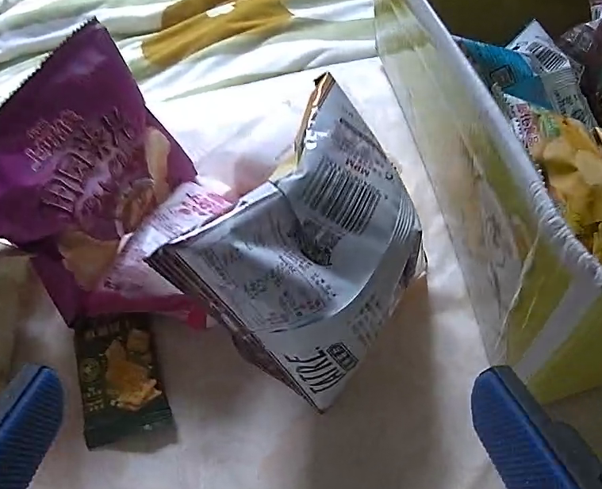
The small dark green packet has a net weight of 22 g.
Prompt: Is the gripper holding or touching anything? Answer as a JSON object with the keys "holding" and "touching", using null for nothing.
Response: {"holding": null, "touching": null}

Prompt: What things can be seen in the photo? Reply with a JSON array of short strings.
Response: ["purple snack bag", "silver snack bag with a barcode", "pink and white packet", "small dark green packet", "yellowish box with snack packets in it", "patterned fabric", "pale cloth surface", "two blue gripper fingers"]

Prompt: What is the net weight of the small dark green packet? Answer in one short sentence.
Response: The small dark green packet has a net weight of 22 g.

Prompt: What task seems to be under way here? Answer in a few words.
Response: Sorting or packing snack packets

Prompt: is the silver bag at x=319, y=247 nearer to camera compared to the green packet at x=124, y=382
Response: yes

